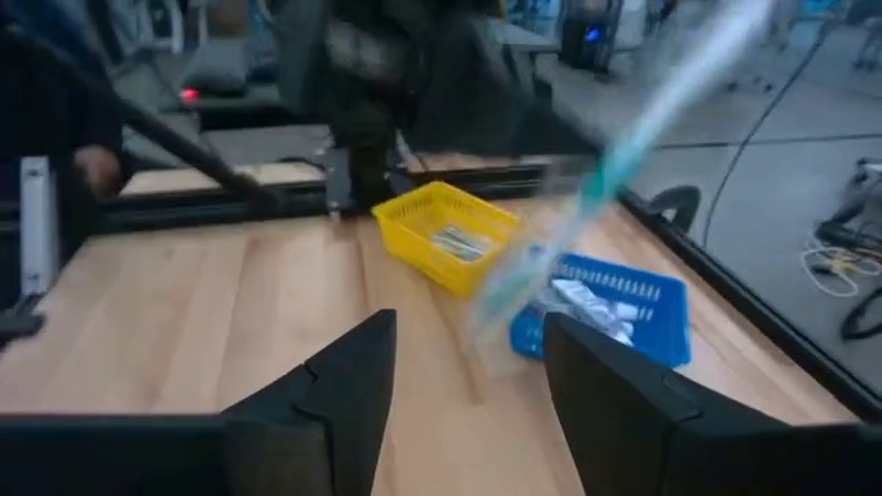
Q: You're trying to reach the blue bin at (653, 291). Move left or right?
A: Right
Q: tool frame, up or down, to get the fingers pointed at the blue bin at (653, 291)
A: Down
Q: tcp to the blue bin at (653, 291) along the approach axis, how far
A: 11.7 inches
